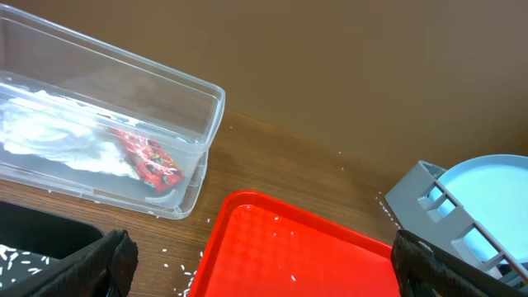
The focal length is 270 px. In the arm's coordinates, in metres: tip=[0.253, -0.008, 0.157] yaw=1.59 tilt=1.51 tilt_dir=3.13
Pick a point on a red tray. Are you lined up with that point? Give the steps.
Red tray: at (281, 252)
Where the gripper would land if it went straight down: below the picture
Gap right in the picture ~ 0.095 m
Gap up in the picture ~ 0.150 m
Picture right, in the arm's axes = (cos(yaw), sin(yaw)) = (cos(1.59), sin(1.59)) = (-0.019, 1.000)
Picture up, in the arm's axes = (-sin(yaw), cos(yaw)) = (-1.000, -0.019)
Move = gap right * picture right + gap up * picture up = 0.095 * (-0.019, 1.000) + 0.150 * (-1.000, -0.019) = (-0.152, 0.092) m
New position = tip + move = (0.253, -0.008) + (-0.152, 0.092) = (0.101, 0.084) m
Length of the move = sqrt((-0.152)**2 + 0.092**2) = 0.178 m
Lined up (within 0.02 m)? 0.178 >= 0.02, so no
